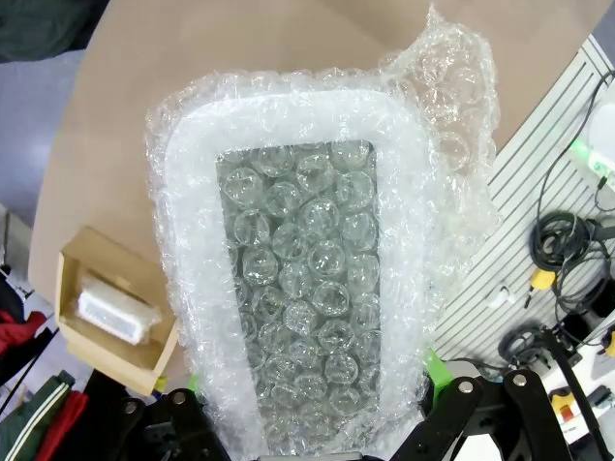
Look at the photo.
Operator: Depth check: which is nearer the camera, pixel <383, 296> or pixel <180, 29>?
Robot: Pixel <383, 296> is closest.
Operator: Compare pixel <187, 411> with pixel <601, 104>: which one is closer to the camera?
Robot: Looks like pixel <187, 411>.
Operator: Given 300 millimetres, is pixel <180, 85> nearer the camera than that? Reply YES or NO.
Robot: NO.
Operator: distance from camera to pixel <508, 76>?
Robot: Roughly 406 millimetres from the viewpoint.
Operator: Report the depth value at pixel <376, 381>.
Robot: That's 96 millimetres.
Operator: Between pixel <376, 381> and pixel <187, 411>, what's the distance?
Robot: About 57 millimetres, straight-line.
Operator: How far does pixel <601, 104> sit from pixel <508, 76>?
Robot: They're about 335 millimetres apart.
